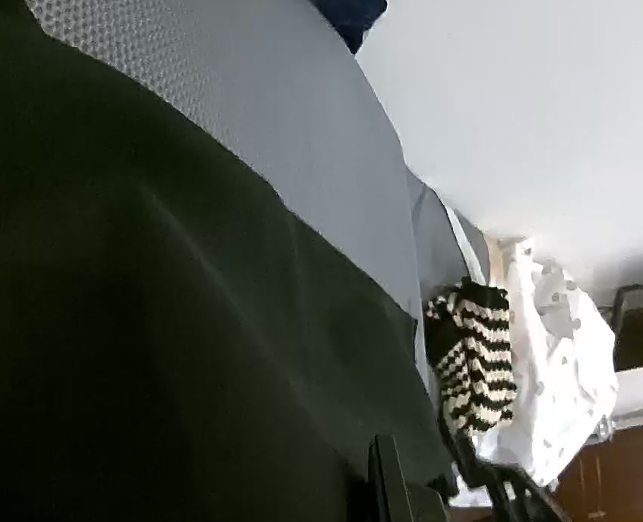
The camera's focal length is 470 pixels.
white wall position in the image - column 606, row 39
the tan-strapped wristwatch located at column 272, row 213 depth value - not in the image
d(the point at column 396, row 232, the point at column 502, row 496) - 33 centimetres
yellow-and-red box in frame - no
